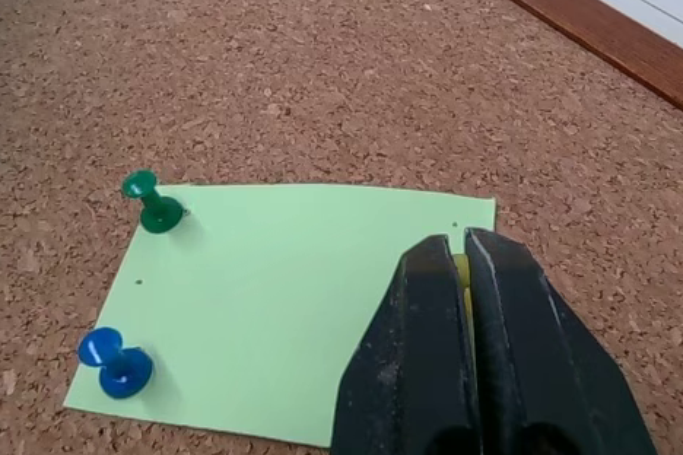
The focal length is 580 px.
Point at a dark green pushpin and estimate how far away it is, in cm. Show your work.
Pixel: (155, 206)
Opposite edges: (127, 175), (173, 228)
Span in pixels = sqrt((173 - 127)^2 + (228 - 175)^2) = 70 px
Actual span: about 1.5 cm
Depth = focal length * actual span / span in pixels = 580 * 1.5 / 70 = 12.4 cm
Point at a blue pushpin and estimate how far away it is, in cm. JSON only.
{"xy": [117, 363], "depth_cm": 9.9}
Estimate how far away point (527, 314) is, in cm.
7.1
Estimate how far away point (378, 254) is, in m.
0.12
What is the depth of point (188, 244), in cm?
12.0
